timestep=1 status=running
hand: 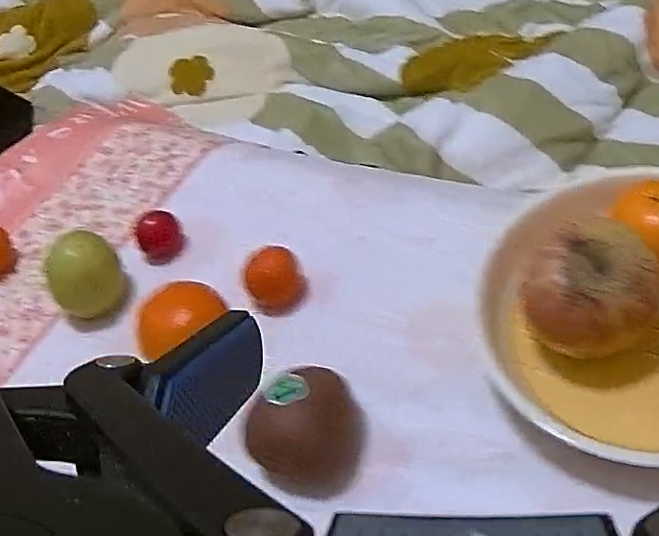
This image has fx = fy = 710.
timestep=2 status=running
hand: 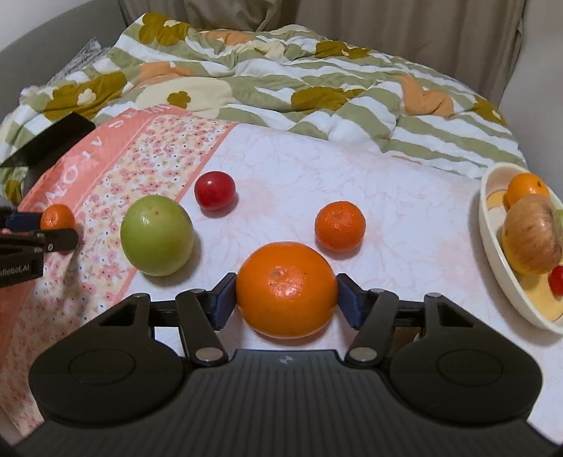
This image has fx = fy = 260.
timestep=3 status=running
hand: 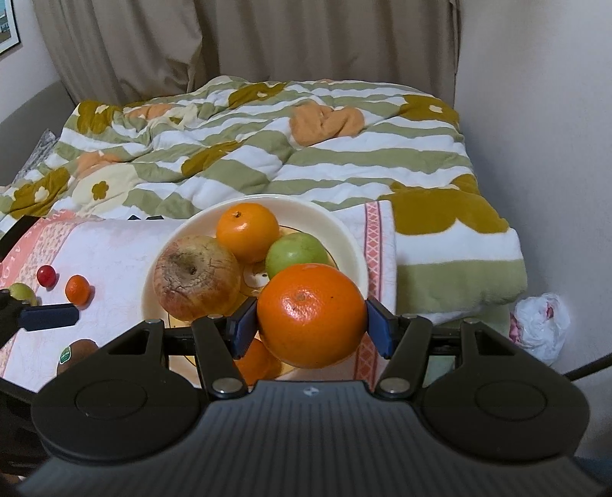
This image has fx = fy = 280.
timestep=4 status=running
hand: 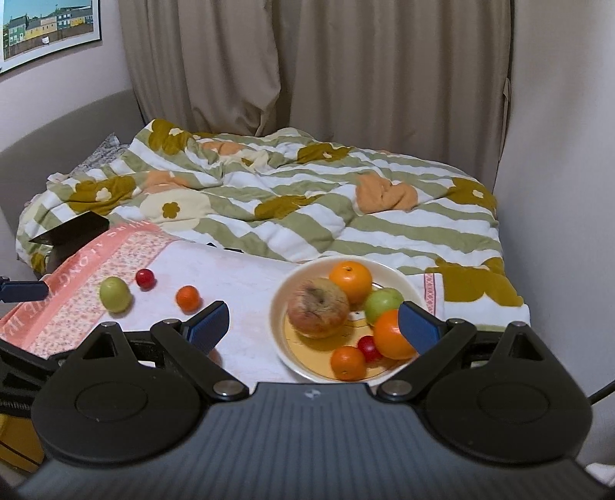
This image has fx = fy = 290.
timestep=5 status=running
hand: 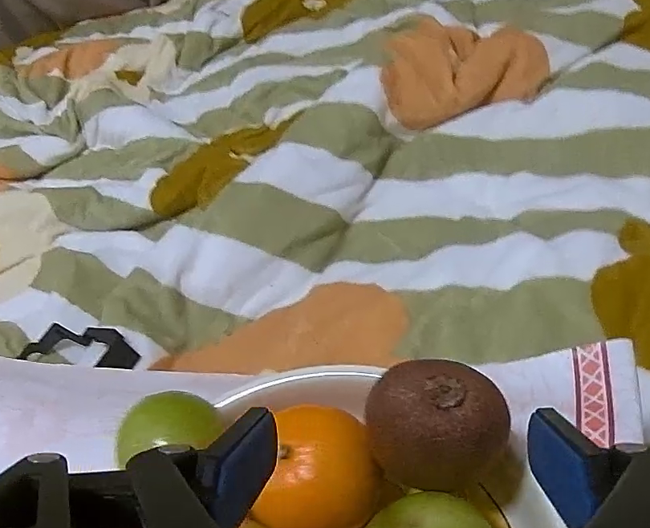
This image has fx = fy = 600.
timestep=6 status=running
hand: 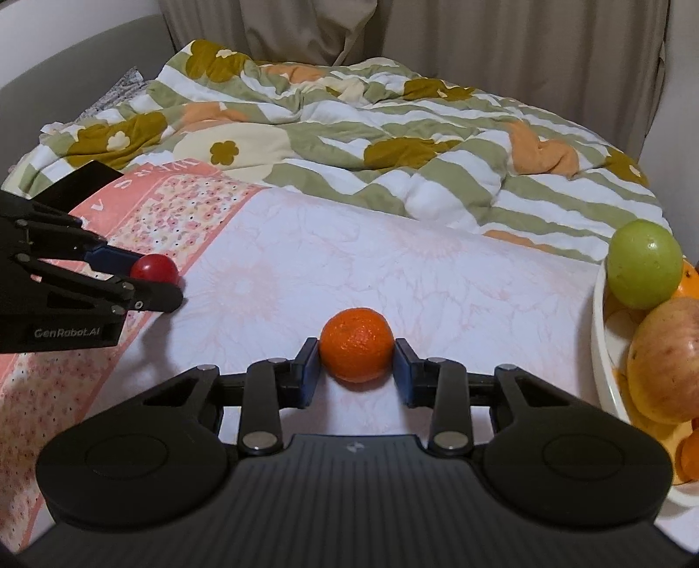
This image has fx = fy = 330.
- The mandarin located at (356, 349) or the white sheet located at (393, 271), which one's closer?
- the mandarin
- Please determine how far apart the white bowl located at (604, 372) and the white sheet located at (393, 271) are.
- 13.9 cm
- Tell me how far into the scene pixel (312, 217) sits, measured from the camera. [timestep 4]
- 79.6 cm
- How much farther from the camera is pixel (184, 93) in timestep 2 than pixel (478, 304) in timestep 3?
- 24.8 cm
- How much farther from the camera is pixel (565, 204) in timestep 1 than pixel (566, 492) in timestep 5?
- 30.8 cm
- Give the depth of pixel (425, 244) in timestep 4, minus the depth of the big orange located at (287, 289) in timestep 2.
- 64.3 cm
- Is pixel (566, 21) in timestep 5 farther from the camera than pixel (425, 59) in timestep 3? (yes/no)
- no
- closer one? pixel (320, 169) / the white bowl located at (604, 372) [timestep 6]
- the white bowl located at (604, 372)
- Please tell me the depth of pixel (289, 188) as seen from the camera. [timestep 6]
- 55.1 cm
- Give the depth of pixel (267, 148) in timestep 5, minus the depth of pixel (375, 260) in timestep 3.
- 46.6 cm
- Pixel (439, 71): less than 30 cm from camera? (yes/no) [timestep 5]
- no
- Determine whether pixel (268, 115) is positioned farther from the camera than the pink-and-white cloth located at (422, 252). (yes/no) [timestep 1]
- yes
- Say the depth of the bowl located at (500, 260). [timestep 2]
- 14.9 cm
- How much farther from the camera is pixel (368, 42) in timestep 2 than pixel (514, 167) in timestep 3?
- 40.9 cm
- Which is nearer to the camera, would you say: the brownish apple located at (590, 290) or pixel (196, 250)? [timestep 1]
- the brownish apple located at (590, 290)
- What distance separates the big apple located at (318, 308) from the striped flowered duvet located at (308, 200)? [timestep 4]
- 64.0 cm
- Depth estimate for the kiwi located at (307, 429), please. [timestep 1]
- 33.2 cm
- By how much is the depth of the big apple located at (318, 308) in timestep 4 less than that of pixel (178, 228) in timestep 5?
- 33.7 cm
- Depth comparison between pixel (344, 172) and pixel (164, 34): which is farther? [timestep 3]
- pixel (164, 34)
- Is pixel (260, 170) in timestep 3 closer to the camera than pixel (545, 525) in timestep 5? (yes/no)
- no
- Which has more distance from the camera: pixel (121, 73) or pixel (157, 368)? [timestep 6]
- pixel (121, 73)
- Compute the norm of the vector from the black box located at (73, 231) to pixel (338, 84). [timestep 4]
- 133.0 cm
